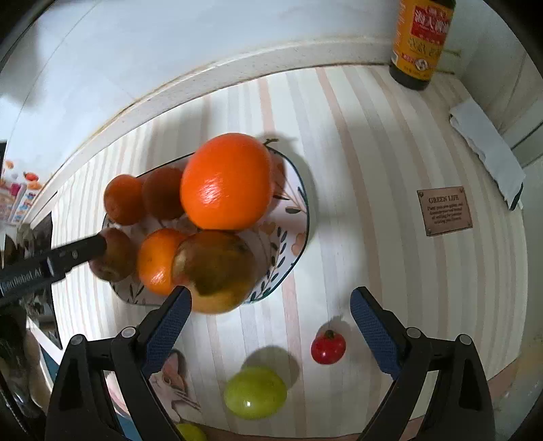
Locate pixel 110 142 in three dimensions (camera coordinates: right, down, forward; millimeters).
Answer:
(-311, -171, 293)

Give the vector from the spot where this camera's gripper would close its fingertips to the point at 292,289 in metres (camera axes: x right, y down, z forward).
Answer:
(0.019, 0.019, 0.060)

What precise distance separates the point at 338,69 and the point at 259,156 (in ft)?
0.692

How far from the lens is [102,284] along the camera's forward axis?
250mm

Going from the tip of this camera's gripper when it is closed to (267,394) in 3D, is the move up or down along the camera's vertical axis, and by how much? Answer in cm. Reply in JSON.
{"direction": "down", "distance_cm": 10.2}

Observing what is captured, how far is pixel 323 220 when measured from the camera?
0.193 m

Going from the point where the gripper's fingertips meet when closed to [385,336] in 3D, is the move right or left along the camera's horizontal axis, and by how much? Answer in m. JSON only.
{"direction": "right", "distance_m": 0.046}

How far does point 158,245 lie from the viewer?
16.5cm

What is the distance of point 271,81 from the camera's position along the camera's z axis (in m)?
0.233

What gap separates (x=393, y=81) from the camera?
0.643 ft

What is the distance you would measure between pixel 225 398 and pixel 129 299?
0.157 m

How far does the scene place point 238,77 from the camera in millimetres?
235

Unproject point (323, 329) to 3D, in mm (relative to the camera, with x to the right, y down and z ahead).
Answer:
(50, 93, 176)

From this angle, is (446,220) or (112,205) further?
(112,205)

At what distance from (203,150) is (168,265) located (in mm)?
98

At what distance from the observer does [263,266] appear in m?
0.185

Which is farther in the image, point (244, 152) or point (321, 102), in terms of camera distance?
point (321, 102)

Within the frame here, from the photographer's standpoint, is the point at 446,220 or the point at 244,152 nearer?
the point at 244,152

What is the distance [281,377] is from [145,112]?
0.411 m

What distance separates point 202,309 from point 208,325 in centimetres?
8.2

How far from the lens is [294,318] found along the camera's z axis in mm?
184

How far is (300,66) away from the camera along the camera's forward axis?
225 mm

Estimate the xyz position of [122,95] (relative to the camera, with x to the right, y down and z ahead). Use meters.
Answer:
(-0.231, -0.211, 0.214)

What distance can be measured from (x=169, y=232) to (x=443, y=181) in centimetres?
28.8

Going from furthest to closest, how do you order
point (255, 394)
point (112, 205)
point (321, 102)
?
point (321, 102) → point (112, 205) → point (255, 394)

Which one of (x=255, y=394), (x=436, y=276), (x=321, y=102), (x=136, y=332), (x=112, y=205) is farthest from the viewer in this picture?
(x=321, y=102)

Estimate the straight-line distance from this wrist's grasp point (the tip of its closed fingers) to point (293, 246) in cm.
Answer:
5.2
